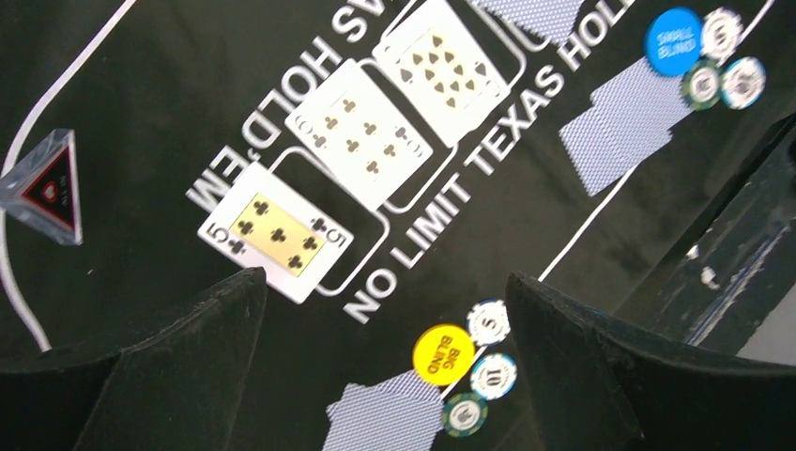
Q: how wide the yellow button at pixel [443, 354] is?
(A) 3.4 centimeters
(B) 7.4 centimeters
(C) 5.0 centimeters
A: C
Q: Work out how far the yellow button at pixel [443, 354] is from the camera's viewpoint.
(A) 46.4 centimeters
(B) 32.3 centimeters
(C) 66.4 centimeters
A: B
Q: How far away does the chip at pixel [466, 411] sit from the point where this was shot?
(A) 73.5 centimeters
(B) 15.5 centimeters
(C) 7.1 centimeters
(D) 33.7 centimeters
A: D
